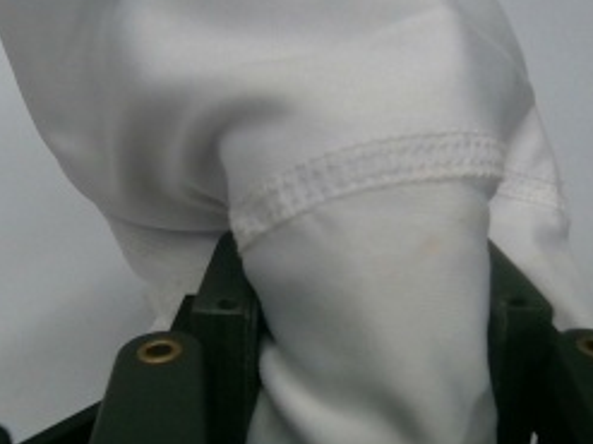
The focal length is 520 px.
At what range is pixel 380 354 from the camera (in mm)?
68

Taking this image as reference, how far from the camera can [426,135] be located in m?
0.07

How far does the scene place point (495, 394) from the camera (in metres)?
0.08

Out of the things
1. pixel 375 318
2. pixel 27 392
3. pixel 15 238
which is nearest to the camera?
pixel 375 318

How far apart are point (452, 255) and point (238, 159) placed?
0.106ft

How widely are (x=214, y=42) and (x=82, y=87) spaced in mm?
28

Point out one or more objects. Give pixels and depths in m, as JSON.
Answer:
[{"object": "stitched hem", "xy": [387, 169], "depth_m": 0.067}]

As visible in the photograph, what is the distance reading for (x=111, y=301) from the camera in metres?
0.18

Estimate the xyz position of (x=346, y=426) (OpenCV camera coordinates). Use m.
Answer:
(0.007, 0.028, 0.070)

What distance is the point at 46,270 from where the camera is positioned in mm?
180

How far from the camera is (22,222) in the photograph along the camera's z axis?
190 mm

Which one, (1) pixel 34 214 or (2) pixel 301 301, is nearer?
(2) pixel 301 301

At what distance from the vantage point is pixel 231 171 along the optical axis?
7.6 centimetres

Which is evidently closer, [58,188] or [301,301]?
[301,301]

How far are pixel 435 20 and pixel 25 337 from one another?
155mm

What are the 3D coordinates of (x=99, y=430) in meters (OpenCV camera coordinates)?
(-0.022, 0.023, 0.056)

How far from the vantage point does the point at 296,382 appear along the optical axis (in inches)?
2.92

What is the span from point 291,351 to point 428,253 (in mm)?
24
